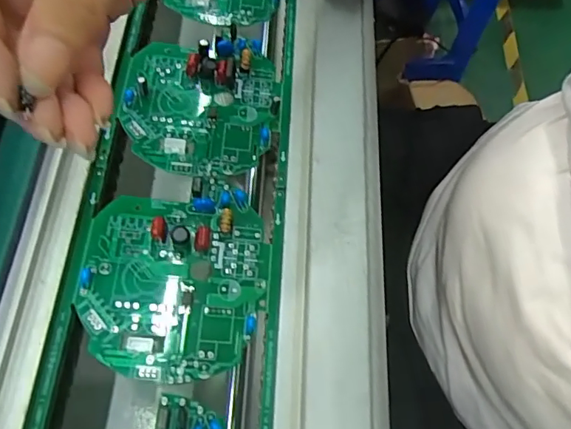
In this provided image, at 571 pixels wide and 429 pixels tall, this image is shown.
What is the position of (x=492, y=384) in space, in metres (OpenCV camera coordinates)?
(0.129, 0.106, 0.306)

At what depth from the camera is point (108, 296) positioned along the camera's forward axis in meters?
0.218

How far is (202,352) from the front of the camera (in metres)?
0.214

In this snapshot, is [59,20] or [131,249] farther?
[131,249]

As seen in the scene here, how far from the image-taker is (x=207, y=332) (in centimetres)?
21.8

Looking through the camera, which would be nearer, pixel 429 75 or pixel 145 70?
pixel 145 70

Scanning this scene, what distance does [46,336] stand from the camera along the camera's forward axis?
20.6 centimetres

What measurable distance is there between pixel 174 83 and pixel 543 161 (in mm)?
220

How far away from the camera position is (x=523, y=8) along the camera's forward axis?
4.802 feet

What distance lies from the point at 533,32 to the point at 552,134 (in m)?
1.301

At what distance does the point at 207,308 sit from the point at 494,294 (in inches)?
6.53

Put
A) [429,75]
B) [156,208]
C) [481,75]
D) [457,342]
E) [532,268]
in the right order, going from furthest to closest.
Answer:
[481,75] → [429,75] → [457,342] → [532,268] → [156,208]

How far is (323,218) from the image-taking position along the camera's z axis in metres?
0.239

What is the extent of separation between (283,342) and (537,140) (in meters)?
0.208

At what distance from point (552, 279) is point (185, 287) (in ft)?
0.622

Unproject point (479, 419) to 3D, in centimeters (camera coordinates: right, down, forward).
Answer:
(13.1, 13.9, 33.2)

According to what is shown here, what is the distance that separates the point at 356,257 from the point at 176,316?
0.087 m

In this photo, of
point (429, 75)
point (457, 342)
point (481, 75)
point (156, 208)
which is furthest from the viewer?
point (481, 75)

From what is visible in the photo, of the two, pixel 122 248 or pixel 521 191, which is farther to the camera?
pixel 521 191

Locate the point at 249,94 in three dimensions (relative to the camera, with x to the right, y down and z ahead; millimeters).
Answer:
(-20, -67, 275)

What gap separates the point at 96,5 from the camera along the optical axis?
0.152 metres

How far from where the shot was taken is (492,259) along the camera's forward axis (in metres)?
0.285

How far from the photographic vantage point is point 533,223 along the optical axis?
0.274 metres
